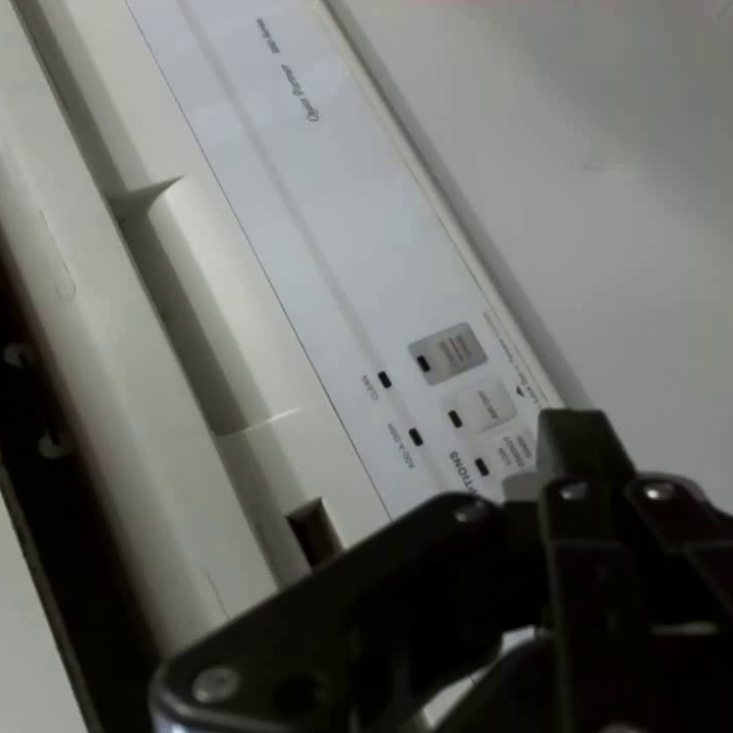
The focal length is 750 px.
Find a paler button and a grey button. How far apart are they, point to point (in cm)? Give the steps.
Paler button: pixel (486, 406), depth: about 25.3 cm
Grey button: pixel (461, 348), depth: about 26.0 cm
Gap across the image: about 2.1 cm
Depth gap = 26.0 - 25.3 = 0.7 cm
Distance = sqrt(gap across the image^2 + depth gap^2) = sqrt(2.1^2 + 0.7^2) = 2.2 cm
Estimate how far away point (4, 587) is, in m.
0.157
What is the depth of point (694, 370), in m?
0.311
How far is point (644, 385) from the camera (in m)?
0.295
